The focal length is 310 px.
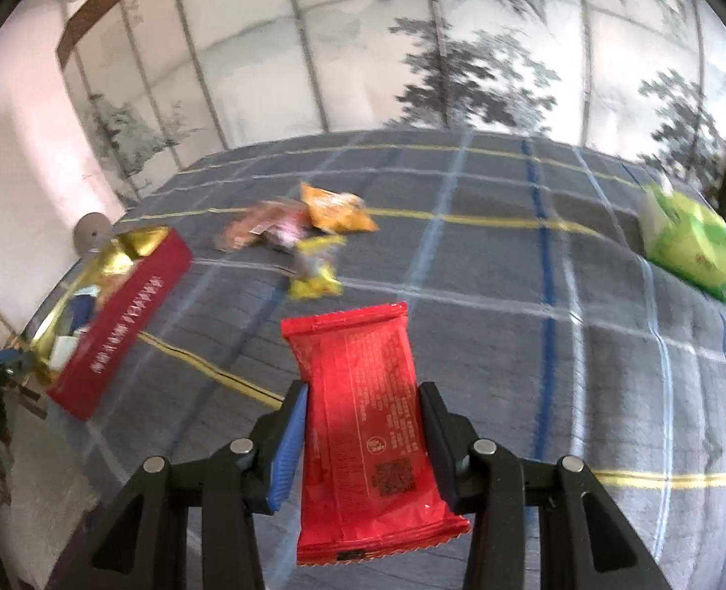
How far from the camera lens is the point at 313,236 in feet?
0.967

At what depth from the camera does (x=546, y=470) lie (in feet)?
0.211

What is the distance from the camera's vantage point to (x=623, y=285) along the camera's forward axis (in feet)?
0.606

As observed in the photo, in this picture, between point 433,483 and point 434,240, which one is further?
point 434,240

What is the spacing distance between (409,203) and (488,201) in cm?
8.7

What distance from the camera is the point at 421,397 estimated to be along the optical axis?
104 mm

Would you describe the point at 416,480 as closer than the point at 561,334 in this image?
Yes

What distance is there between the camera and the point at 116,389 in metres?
0.202

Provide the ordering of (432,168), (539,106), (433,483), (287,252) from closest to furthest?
(433,483) < (287,252) < (432,168) < (539,106)

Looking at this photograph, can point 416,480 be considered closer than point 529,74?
Yes

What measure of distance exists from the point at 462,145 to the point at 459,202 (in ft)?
0.689

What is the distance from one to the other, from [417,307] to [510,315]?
6.6cm

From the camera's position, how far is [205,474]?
2.36 inches

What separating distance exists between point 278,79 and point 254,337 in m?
1.166

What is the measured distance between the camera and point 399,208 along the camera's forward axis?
31.5 cm

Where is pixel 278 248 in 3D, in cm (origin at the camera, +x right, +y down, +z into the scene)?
(-8.4, -4.7, 29.2)

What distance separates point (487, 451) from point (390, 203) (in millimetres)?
293

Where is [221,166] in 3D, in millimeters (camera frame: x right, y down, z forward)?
(-330, -304, 615)

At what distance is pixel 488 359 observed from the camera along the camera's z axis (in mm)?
173

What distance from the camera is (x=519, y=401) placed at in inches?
5.85

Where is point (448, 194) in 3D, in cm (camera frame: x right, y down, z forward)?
(9.7, -11.4, 32.3)

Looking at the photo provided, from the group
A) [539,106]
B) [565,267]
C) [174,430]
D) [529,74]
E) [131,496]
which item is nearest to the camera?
[131,496]

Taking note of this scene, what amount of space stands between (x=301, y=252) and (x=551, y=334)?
0.668 feet
